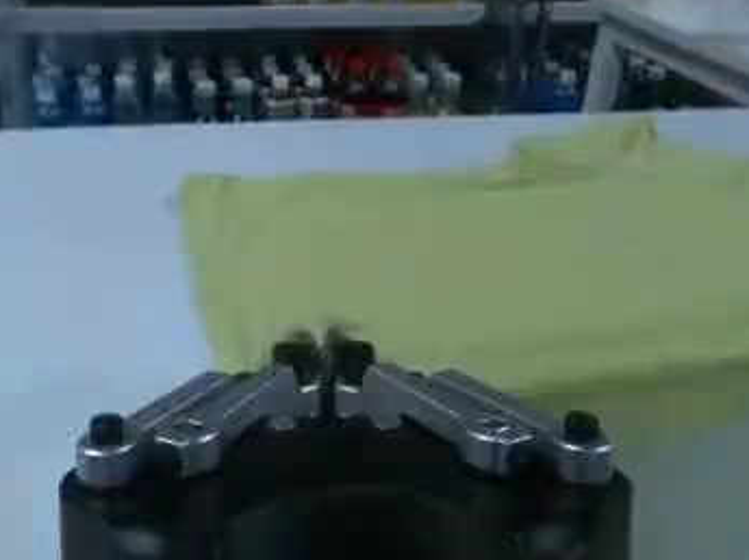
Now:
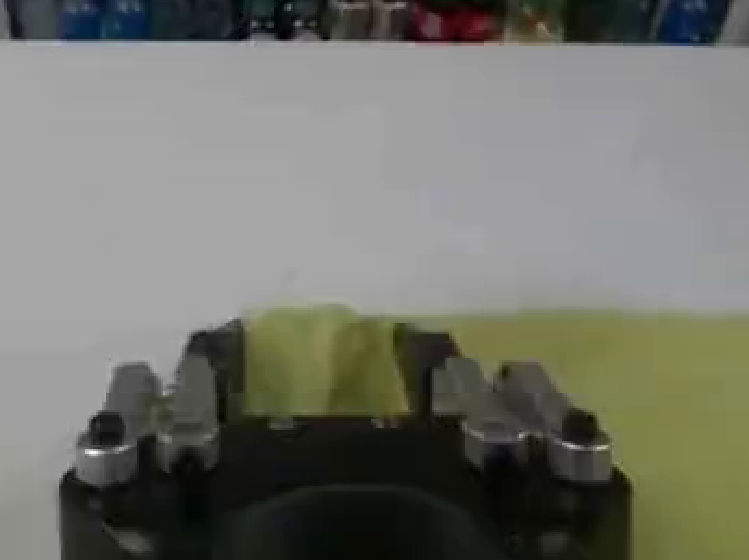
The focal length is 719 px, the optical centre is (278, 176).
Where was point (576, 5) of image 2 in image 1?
[467, 95]
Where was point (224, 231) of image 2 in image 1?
[151, 229]
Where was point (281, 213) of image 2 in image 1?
[186, 219]
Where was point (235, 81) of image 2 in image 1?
[163, 148]
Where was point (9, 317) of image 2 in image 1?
[26, 272]
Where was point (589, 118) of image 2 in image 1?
[393, 162]
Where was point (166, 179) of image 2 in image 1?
[116, 204]
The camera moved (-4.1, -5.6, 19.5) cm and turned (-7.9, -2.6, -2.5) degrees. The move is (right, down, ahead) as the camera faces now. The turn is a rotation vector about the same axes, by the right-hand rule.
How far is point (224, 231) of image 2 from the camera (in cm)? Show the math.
Same point in image 1: (151, 229)
Lens distortion: small
Without the rotation = (151, 229) rotated by (7.9, 2.6, 2.5) degrees = (184, 125)
Disparity in y = 125 - 231 = -106 px
Pixels from centre = 125 - 176 = -51 px
Depth = (focal length × move down - pixels from centre × move ahead) / disparity = (719 × (-5.6) - (-51) × 19.5) / (-106) = (-4026.4 - (-994.5)) / (-106) = -3031.9 / (-106) = 28.6 cm
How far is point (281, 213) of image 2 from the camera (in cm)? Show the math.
Same point in image 1: (186, 219)
Lens distortion: small
Without the rotation = (186, 219) rotated by (7.9, 2.6, 2.5) degrees = (219, 116)
Disparity in y = 116 - 213 = -97 px
Pixels from centre = 116 - 176 = -60 px
Depth = (focal length × move down - pixels from centre × move ahead) / disparity = (719 × (-5.6) - (-60) × 19.5) / (-97) = (-4026.4 - (-1170)) / (-97) = -2856.4 / (-97) = 29.4 cm
